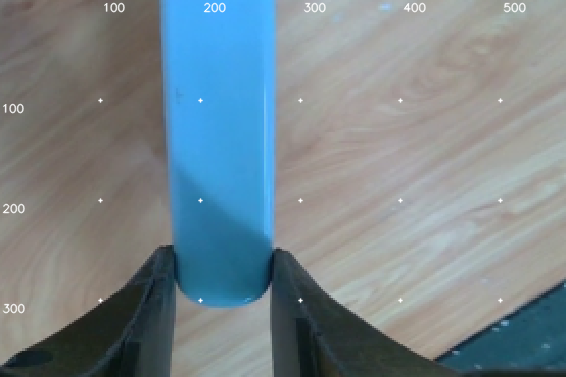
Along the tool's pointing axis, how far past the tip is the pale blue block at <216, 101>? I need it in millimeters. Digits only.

18

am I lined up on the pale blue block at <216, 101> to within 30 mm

nope

